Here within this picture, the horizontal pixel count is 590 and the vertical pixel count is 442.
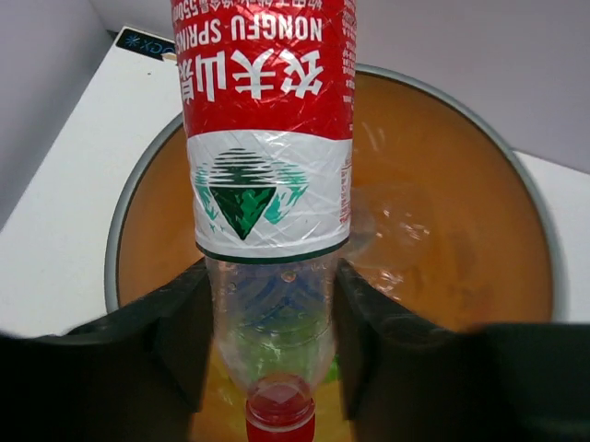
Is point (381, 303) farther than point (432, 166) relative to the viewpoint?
No

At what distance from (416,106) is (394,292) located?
0.482ft

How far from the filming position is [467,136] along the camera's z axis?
215mm

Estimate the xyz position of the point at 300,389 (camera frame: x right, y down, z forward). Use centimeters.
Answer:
(0.5, 6.0, 13.1)

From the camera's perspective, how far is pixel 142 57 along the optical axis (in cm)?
50.7

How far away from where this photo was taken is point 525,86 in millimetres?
391

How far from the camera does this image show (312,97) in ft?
0.33

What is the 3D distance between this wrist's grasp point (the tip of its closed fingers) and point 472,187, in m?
0.15

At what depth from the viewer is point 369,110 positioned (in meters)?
0.24

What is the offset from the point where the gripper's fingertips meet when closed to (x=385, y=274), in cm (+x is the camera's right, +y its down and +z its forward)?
(8.5, 2.4, 14.5)

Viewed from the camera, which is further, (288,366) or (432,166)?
(432,166)

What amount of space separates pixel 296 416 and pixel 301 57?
0.12 metres

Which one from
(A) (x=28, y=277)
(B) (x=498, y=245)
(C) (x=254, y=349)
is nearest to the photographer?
(C) (x=254, y=349)

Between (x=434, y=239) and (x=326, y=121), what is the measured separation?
0.19 m

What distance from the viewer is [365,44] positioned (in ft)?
1.35

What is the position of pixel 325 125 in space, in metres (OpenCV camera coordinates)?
(0.011, -0.029, 0.104)

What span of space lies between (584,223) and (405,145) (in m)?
0.38

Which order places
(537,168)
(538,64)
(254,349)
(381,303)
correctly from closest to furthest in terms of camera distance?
(381,303)
(254,349)
(538,64)
(537,168)

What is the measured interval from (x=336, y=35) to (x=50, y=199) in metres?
0.47

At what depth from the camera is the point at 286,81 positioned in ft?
0.32

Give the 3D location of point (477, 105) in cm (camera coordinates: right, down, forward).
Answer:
(23.1, -14.6, 43.8)

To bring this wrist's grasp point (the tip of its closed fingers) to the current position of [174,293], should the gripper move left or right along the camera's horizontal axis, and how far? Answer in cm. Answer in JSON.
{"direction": "left", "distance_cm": 2.6}

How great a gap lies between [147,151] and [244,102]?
0.422ft

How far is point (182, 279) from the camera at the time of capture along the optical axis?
0.11 m

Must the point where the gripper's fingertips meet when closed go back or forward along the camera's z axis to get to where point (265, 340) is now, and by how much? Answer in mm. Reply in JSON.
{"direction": "back", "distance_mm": 25}

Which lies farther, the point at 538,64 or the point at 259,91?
the point at 538,64

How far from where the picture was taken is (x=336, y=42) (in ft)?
0.33
